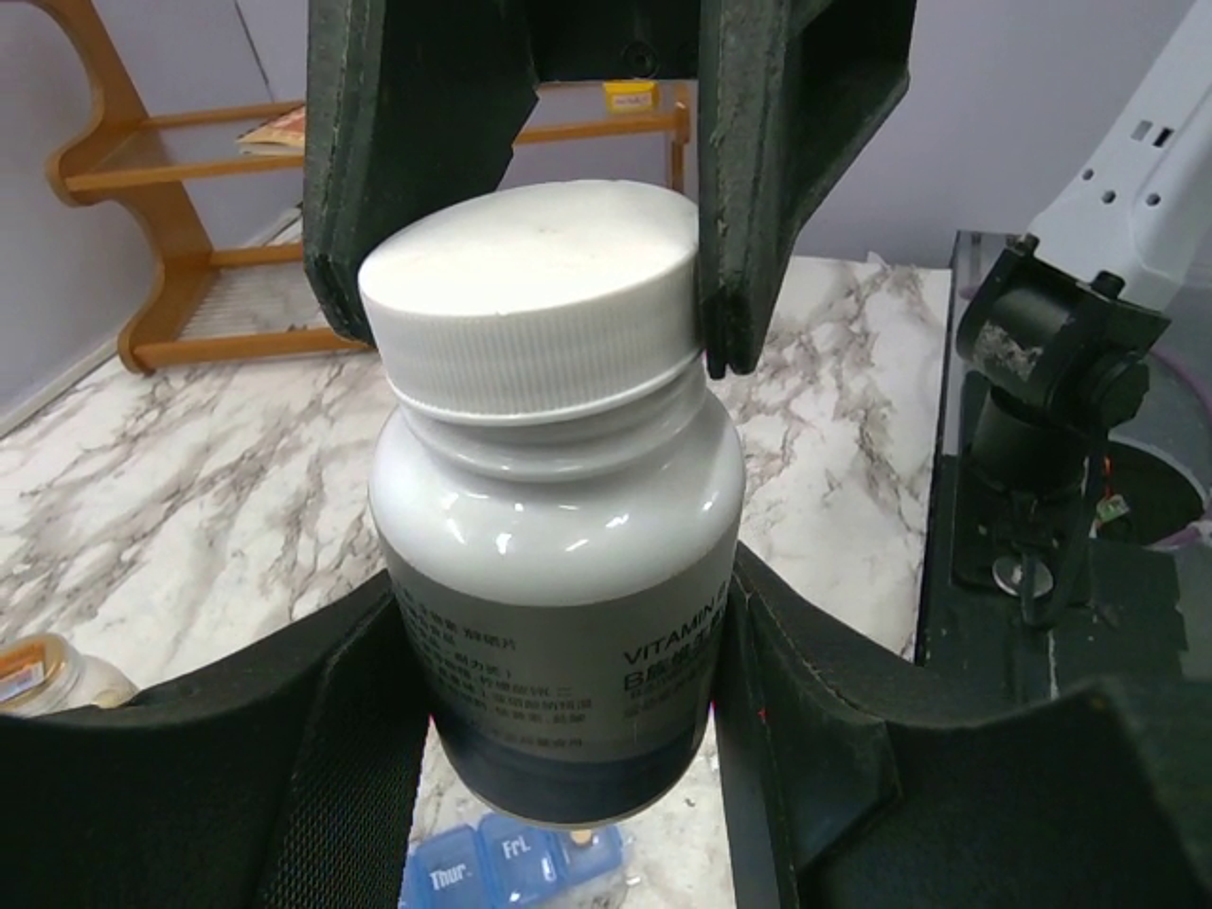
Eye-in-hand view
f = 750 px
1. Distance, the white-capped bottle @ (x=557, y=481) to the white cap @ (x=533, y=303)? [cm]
2.0
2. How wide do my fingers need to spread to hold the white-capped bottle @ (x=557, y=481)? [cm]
4.5
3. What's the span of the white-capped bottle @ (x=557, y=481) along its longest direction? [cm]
9.3
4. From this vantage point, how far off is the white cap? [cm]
6.7
